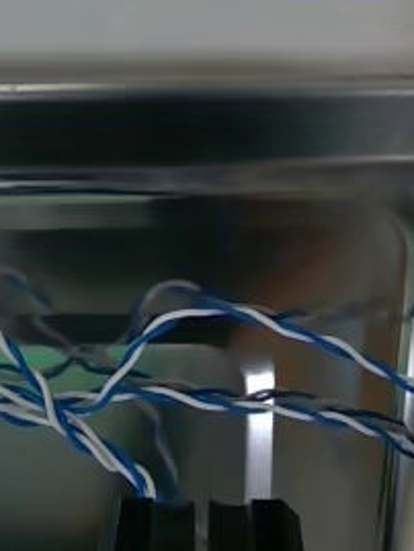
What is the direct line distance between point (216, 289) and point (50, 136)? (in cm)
5.5cm
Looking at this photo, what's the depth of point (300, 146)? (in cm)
10.1cm
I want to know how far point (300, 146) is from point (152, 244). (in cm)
4.7cm
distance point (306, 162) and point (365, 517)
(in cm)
9.5cm
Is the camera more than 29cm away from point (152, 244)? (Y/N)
N
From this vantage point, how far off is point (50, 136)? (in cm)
9.9cm
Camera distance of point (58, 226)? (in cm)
13.9cm
